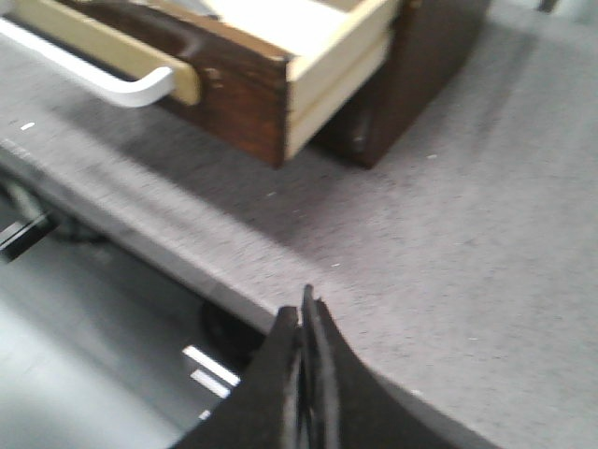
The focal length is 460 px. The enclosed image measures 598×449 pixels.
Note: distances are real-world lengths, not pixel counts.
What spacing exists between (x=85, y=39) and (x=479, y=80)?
0.44 m

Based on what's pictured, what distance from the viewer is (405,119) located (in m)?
0.46

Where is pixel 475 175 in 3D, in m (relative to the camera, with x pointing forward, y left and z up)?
(0.451, -0.174, 0.037)

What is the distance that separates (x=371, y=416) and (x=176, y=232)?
33.6cm

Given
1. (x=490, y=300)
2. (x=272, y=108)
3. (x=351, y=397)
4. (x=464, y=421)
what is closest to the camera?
(x=351, y=397)

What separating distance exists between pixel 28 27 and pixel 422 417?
0.39 meters

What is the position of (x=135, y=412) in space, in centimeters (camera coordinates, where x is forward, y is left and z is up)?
(113.1, 39.3, -48.3)

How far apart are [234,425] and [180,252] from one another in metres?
0.32

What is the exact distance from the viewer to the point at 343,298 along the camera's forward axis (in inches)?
13.88

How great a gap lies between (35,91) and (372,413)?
1.759 ft

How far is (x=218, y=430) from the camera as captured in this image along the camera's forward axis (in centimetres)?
6.5

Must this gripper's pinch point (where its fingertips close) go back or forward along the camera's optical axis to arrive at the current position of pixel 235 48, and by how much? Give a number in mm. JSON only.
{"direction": "forward", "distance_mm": 115}

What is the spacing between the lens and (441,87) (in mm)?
528

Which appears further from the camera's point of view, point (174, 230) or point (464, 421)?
point (174, 230)

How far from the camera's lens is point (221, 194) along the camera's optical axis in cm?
41.5

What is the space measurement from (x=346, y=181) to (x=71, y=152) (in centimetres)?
26.1

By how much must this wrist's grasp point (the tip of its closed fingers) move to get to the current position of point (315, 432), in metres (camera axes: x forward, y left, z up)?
(-0.029, -0.001, -0.009)

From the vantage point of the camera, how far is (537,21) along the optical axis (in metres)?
0.67

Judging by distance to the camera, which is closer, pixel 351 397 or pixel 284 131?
pixel 351 397

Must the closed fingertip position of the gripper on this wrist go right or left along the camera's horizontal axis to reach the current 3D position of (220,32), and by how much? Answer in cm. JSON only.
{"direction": "left", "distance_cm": 4.1}

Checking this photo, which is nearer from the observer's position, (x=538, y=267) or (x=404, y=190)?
(x=538, y=267)

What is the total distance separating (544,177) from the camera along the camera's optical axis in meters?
0.45

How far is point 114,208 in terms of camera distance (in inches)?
15.71

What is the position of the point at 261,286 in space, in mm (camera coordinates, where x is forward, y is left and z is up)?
(355, 27, -57)

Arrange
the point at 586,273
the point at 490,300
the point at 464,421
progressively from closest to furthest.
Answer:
the point at 464,421 < the point at 490,300 < the point at 586,273

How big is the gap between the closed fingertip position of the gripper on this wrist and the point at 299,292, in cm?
23.9

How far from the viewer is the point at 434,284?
1.200ft
